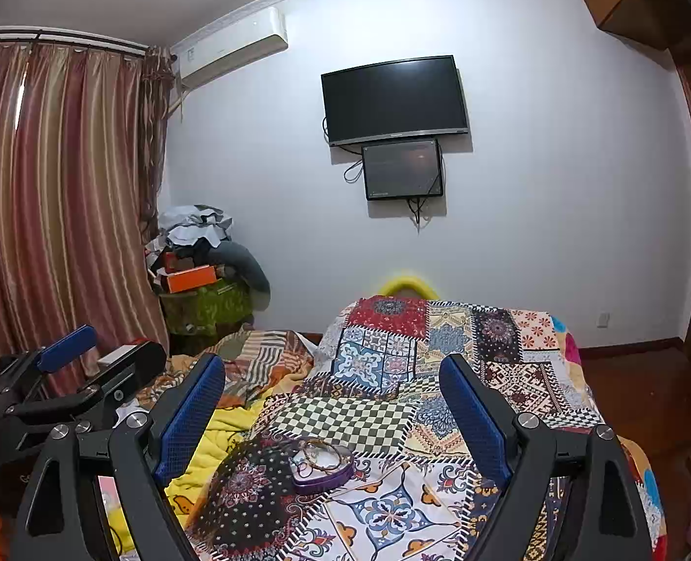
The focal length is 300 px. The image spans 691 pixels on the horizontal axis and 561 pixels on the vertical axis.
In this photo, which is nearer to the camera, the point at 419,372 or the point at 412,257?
the point at 419,372

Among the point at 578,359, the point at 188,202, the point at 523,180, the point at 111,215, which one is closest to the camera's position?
the point at 578,359

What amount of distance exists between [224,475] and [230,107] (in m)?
2.020

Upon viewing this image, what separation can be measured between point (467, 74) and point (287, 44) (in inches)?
42.79

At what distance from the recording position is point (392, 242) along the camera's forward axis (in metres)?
1.614

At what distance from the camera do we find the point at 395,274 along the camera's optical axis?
1.657 meters

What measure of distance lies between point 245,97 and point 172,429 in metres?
2.058

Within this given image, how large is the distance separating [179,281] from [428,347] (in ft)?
4.323

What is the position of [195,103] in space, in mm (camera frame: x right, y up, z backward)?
(-1073, 1295, -1739)

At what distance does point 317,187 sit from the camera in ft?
5.407

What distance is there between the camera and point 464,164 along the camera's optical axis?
54.13 inches

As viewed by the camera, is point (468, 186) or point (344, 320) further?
point (468, 186)

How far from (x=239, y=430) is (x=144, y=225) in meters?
1.831

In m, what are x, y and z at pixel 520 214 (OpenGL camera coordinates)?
(0.908, 0.334, -1.353)

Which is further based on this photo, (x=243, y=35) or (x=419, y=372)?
(x=243, y=35)

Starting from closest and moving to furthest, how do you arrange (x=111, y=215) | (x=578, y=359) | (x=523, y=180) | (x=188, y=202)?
(x=578, y=359), (x=523, y=180), (x=111, y=215), (x=188, y=202)

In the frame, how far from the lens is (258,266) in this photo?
5.866 feet

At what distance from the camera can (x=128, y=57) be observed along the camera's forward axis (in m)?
1.347

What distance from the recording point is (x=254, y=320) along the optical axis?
6.665ft

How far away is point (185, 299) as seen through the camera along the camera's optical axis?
5.109 ft

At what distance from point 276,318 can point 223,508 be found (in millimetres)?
1684

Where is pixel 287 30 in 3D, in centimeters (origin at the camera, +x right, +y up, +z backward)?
(-34.3, 158.5, -140.5)

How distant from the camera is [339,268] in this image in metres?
1.746
